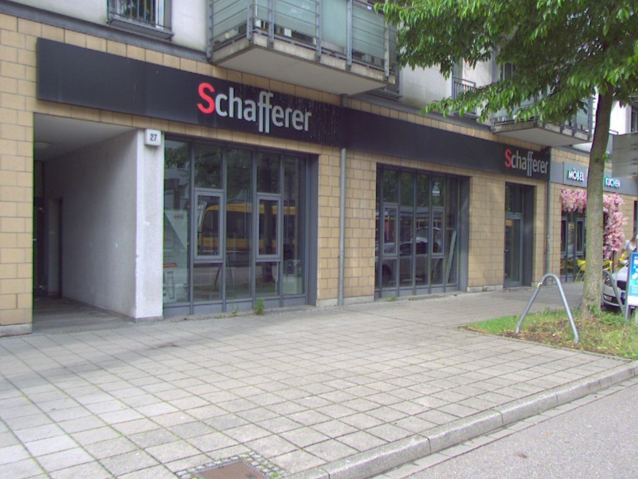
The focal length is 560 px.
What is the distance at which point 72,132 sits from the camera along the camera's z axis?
927 cm

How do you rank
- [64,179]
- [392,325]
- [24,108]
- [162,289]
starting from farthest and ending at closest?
[64,179]
[162,289]
[392,325]
[24,108]

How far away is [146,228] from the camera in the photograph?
8807mm

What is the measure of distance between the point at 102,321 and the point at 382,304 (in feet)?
18.1

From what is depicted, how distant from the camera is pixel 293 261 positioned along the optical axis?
14.1m

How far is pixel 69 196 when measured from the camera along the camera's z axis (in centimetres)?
1125

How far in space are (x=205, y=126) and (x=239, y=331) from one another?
3.44m

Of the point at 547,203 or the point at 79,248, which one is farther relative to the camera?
the point at 547,203

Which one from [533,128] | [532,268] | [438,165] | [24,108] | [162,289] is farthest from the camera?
[532,268]

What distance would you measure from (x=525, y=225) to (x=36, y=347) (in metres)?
14.3

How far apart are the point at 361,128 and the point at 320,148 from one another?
112cm

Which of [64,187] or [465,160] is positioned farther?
[465,160]

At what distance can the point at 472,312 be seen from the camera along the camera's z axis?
10.8 m

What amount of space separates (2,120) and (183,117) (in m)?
2.59

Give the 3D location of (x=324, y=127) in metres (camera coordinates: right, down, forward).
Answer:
(0.10, -2.10, 10.85)

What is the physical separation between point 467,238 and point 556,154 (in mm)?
5108

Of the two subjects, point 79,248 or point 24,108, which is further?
point 79,248

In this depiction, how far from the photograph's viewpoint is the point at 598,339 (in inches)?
322

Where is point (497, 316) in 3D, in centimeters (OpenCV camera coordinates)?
(331, 137, 1030)

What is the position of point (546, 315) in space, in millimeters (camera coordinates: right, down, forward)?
(4086, 1310, 10022)

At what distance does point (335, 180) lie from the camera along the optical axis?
37.2ft

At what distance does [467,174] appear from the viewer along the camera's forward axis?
14.8m

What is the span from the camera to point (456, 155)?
44.9 feet
